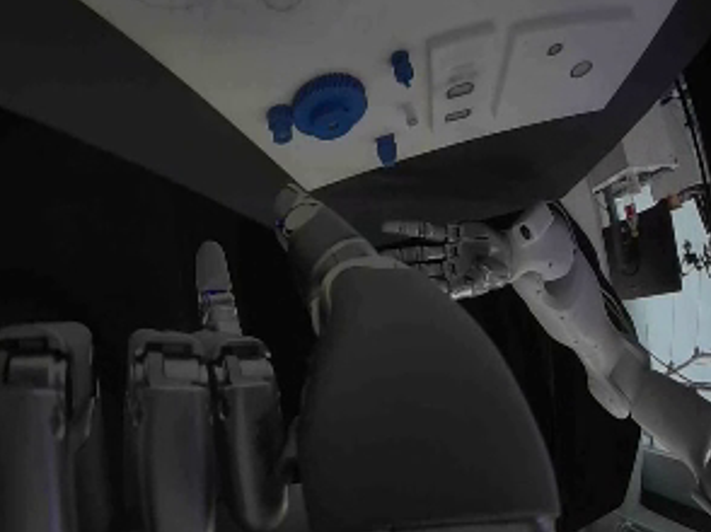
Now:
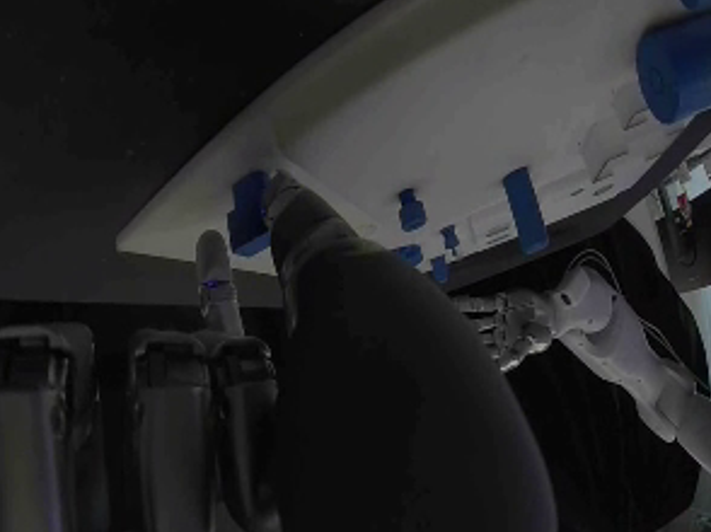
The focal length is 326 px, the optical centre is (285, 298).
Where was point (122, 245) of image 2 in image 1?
out of view
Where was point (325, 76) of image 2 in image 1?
out of view
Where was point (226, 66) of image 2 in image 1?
out of view
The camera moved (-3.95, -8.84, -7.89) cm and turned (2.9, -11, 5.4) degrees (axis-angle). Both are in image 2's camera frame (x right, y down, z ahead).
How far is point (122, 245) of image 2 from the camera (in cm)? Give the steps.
Same point in image 1: out of view, so can't triangulate
Estimated depth ≈ 16.6 cm
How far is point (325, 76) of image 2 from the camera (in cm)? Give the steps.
Same point in image 1: out of view, so can't triangulate
Estimated depth ≈ 9.1 cm
